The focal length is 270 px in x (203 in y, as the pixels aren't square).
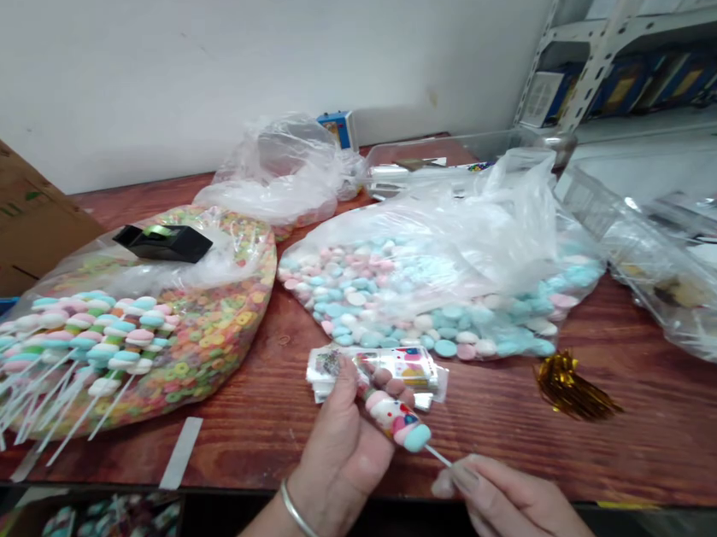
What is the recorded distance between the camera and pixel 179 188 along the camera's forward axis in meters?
1.00

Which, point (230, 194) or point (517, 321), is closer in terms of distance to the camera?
point (517, 321)

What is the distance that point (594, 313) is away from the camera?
414 mm

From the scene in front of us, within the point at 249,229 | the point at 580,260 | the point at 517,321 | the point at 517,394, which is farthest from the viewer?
the point at 249,229

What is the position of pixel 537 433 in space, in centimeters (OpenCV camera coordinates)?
(18.6, 22.9, 31.3)

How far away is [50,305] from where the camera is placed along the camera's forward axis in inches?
13.38

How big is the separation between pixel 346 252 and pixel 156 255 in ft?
1.12

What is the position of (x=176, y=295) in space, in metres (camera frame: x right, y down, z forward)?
(-0.286, 0.057, 0.398)

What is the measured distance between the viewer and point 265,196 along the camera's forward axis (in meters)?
0.45

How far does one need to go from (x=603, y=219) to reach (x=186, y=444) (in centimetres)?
75.6

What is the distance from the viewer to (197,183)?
1008 mm

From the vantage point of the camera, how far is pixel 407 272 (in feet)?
1.32

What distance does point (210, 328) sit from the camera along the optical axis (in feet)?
1.21

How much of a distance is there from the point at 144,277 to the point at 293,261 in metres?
0.24

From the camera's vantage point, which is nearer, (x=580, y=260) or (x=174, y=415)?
(x=174, y=415)

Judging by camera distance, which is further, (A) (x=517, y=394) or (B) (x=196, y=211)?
(B) (x=196, y=211)

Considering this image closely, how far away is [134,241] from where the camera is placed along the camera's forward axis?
1.384 ft

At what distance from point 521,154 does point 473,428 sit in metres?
0.51

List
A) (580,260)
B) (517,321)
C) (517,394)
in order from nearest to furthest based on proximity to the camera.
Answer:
(517,394) → (517,321) → (580,260)

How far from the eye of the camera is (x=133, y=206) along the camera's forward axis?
93.7cm

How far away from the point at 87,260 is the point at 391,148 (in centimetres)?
86.0

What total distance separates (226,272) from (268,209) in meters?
0.18

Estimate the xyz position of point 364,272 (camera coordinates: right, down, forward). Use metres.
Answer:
(0.008, 0.008, 0.437)
